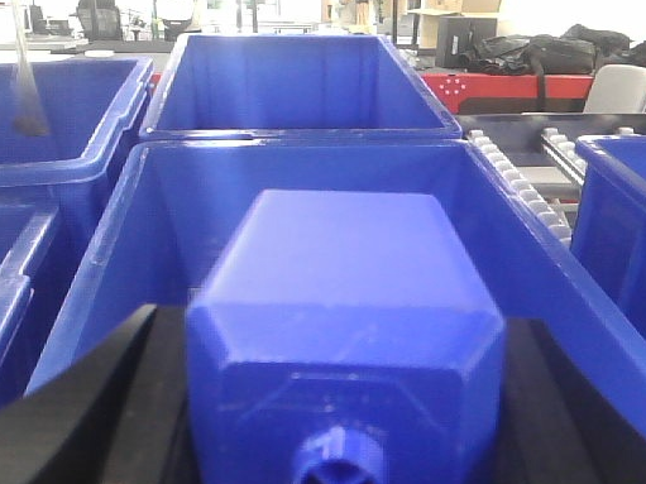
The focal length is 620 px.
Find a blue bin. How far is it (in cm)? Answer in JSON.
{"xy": [247, 86], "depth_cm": 100.3}
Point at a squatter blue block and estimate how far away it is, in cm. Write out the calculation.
Pixel: (345, 326)
Endpoints: (188, 370), (499, 370)
Apparent span = 499 - 188 = 311 px
Physical span ≈ 4.1 cm
Distance from the camera = focal length * physical span / apparent span = 620 * 4.1 / 311 = 8.2 cm
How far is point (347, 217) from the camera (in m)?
0.11
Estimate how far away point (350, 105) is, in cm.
103.6
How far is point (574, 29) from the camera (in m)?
2.54
